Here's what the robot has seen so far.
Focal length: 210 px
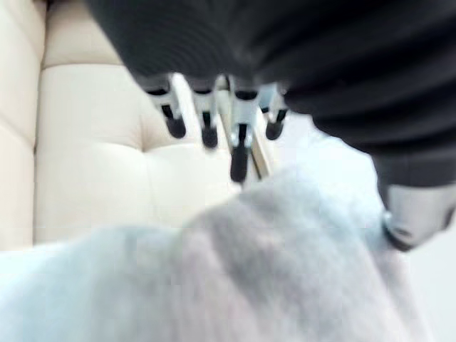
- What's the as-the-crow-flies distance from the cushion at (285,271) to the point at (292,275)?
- 0.003 m.
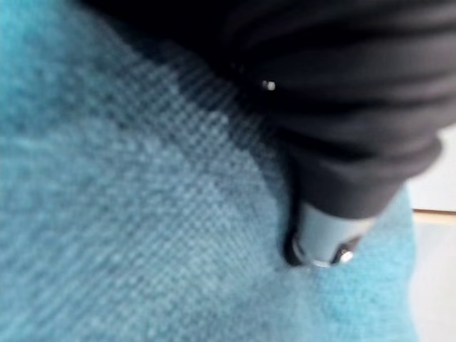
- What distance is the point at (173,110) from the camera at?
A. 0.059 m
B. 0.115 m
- A.
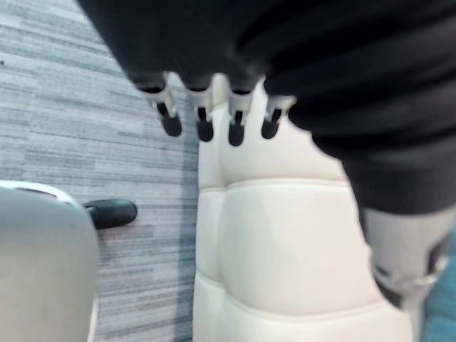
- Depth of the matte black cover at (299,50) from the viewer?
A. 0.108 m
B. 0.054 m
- B.
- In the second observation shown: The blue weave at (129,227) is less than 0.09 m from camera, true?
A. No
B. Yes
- B.
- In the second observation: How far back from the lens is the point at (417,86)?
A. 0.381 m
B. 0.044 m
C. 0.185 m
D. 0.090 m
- B.
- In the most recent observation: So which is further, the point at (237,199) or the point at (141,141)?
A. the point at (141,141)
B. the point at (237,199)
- A.
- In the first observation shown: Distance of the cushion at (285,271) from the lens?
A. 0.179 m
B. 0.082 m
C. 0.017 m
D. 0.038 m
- B.
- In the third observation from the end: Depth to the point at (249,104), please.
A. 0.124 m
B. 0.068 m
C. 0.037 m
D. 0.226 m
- A.
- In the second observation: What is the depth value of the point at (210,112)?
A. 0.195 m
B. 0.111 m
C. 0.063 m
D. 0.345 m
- C.
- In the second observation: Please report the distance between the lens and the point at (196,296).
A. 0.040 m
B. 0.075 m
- B.
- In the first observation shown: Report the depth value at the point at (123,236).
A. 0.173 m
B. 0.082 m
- B.
